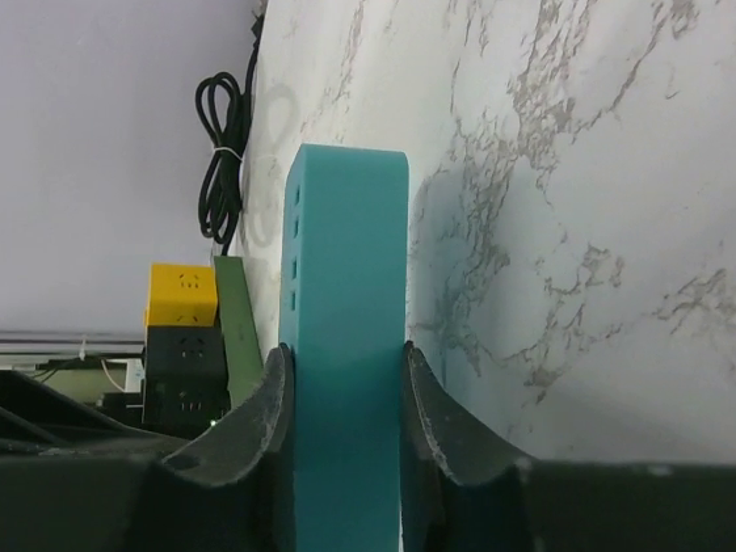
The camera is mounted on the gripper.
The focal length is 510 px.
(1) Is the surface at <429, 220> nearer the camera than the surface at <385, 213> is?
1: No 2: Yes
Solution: 1
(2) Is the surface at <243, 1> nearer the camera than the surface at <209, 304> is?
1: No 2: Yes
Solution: 1
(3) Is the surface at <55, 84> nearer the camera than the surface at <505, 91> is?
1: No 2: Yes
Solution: 1
